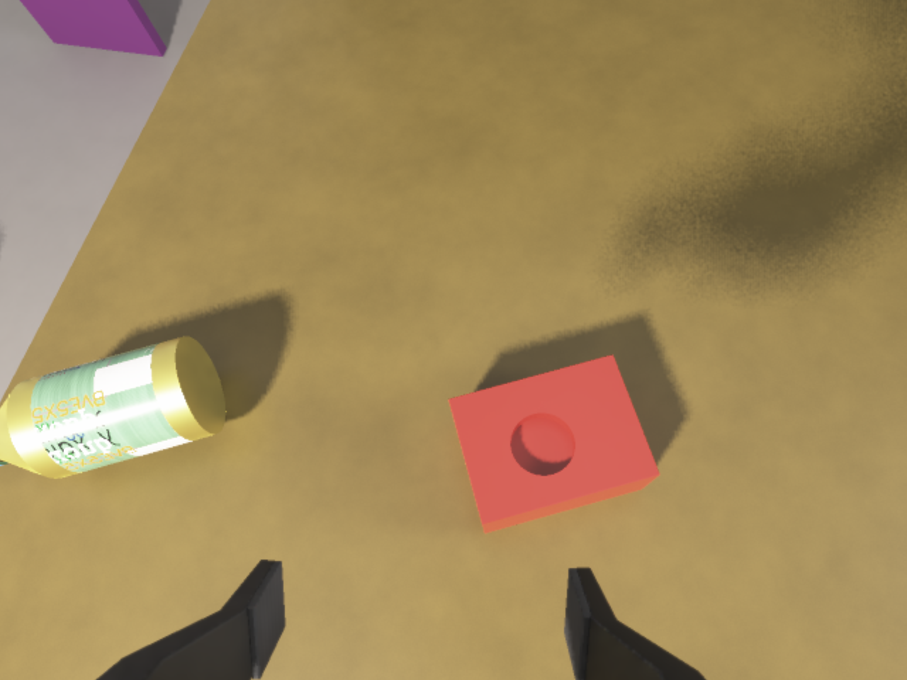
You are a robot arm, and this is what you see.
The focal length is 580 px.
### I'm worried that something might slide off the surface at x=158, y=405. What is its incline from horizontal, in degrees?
Around 36 deg

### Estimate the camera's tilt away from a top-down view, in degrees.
Around 25 deg

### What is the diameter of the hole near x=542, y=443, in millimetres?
Around 38 millimetres

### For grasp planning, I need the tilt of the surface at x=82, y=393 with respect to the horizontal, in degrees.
Around 1 deg

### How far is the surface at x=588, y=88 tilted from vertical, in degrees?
Around 90 deg

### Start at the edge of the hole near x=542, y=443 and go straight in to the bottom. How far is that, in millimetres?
Around 10 millimetres

